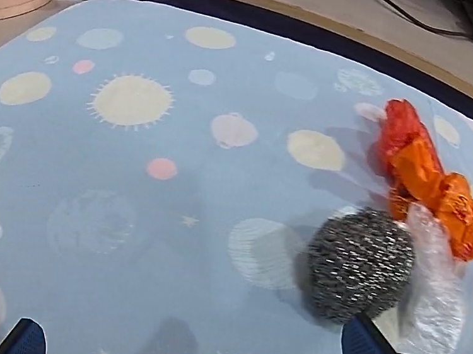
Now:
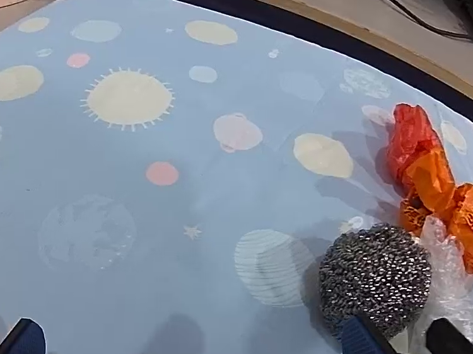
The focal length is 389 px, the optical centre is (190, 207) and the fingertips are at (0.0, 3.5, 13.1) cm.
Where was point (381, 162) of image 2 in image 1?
[373, 155]
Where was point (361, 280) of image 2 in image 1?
[344, 259]
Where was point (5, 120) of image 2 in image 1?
[16, 123]
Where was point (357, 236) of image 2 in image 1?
[342, 220]
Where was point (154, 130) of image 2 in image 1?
[155, 130]
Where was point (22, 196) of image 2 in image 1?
[32, 191]
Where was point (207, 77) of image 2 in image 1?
[205, 79]
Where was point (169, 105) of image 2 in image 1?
[170, 106]
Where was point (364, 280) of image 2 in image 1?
[347, 260]
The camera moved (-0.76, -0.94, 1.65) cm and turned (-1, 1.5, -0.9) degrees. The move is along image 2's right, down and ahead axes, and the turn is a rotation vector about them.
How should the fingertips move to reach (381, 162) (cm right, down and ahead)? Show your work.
Match in image 1: (373, 155)
Lens distortion: too large to triangulate
Estimated depth ≈ 26.7 cm
Right of the camera ≈ 14.5 cm
Down from the camera ≈ -3.4 cm
From the fingertips = (right, down, depth) − fingertips = (14.5, -3.4, 26.7) − (0.0, 3.5, 13.1) = (14.5, -6.9, 13.6) cm
Would the fingertips close on that exact spot? no
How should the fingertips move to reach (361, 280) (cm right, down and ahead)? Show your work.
Match in image 1: (344, 259)
Lens distortion: too large to triangulate
Estimated depth ≈ 15.3 cm
Right of the camera ≈ 7.3 cm
Down from the camera ≈ 3.1 cm
From the fingertips = (right, down, depth) − fingertips = (7.3, 3.1, 15.3) − (0.0, 3.5, 13.1) = (7.3, -0.4, 2.2) cm
Would the fingertips close on that exact spot? no
